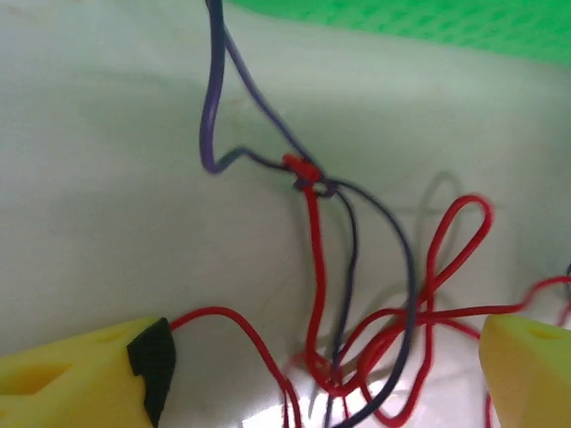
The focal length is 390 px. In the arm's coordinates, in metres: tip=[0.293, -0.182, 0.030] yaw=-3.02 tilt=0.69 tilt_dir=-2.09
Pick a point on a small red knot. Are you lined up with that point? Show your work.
Small red knot: pixel (304, 170)
Where the gripper would land if lowered vertically: (298, 320)
Error right in the picture ≈ 0.001 m
Error up in the picture ≈ 0.042 m
Picture right, in the arm's axes = (cos(yaw), sin(yaw)) = (cos(-3.02), sin(-3.02)) = (-0.993, -0.121)
Picture up, in the arm's axes = (-sin(yaw), cos(yaw)) = (0.121, -0.993)
Move = error right × picture right + error up × picture up = 0.001 × (-0.993, -0.121) + 0.042 × (0.121, -0.993) = (0.004, -0.042) m
Goal = tip + move = (0.293, -0.182) + (0.004, -0.042) = (0.297, -0.224) m
Length of the move = √(0.004² + (-0.042)²) = 0.042 m
Lined up (within 0.02 m)? 0.042 ≥ 0.02, so no
